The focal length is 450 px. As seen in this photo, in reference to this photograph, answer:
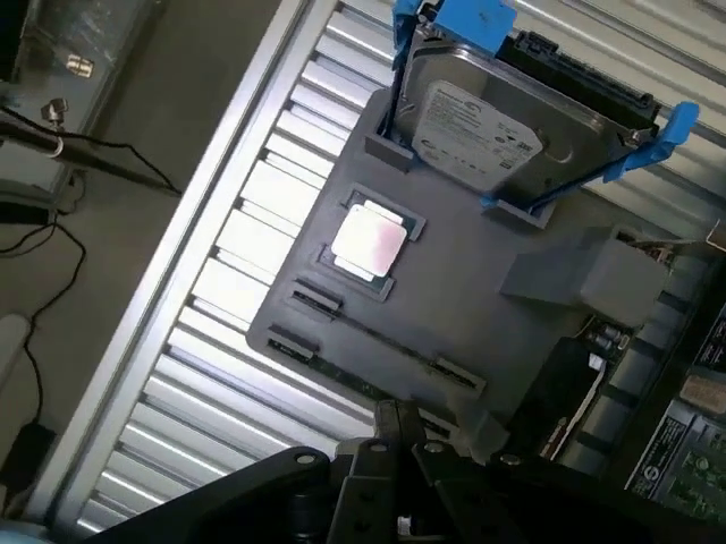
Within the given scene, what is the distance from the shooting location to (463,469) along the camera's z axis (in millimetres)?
97

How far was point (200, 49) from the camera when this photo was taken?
1.178m

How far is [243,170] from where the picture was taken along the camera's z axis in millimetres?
324

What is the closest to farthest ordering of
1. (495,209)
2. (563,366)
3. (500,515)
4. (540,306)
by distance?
1. (500,515)
2. (563,366)
3. (495,209)
4. (540,306)

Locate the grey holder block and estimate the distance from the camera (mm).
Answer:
(556, 277), 223 mm

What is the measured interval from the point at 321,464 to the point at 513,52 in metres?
0.156

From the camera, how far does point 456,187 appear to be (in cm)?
31.3

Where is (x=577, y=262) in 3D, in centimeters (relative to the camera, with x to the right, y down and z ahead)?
(9.9, -0.7, 20.3)

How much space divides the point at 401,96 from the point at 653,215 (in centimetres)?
21.8

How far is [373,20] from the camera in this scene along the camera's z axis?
1.073 feet

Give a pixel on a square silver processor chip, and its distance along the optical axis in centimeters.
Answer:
(369, 240), 30.0 centimeters

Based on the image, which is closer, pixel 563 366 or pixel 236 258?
pixel 563 366

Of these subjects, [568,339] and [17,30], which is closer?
[568,339]

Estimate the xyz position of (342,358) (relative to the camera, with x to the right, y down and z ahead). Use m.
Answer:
(-0.014, 0.058, 0.315)

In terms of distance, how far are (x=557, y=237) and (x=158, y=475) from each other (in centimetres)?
33.8

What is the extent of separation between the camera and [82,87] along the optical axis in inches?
41.92

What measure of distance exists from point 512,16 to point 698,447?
303 mm

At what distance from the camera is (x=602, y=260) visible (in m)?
0.178

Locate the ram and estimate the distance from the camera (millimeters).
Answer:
(346,377), 307 millimeters

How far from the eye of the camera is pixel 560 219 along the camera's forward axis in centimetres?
31.4
